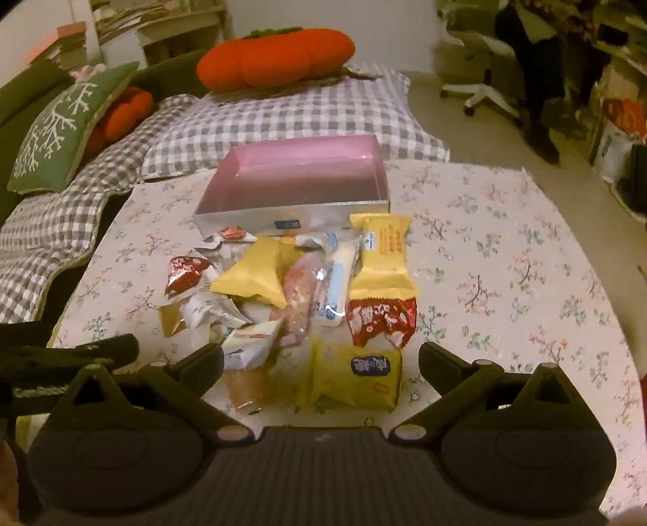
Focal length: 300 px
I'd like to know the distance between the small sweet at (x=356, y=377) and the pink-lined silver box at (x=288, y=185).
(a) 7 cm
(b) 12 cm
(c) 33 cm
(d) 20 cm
(c) 33 cm
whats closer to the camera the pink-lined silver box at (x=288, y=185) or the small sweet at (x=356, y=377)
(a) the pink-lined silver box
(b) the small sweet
(b) the small sweet
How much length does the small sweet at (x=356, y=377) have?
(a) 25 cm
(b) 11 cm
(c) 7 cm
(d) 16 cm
(c) 7 cm
